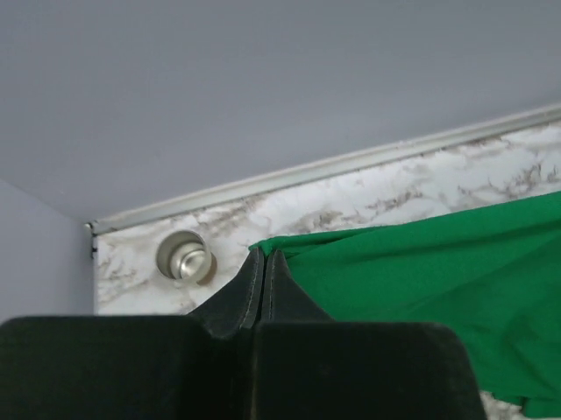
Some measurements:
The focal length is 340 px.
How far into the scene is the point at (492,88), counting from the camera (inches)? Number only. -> 22.1
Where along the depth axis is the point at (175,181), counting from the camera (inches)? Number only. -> 23.6
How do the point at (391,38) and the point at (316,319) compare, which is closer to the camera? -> point at (316,319)
